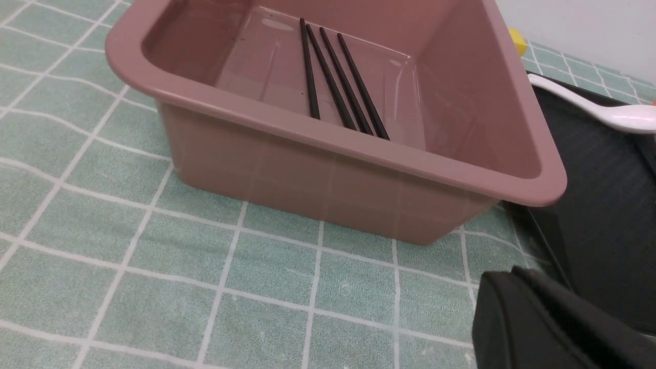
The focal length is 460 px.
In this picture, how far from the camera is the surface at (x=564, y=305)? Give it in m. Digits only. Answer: 0.10
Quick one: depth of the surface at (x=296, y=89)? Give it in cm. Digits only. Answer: 35
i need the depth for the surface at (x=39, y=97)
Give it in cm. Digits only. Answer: 27
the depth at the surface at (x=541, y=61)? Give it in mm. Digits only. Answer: 552
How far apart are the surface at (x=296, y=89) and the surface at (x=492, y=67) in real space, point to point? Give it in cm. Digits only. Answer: 14
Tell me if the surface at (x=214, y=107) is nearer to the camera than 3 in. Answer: no
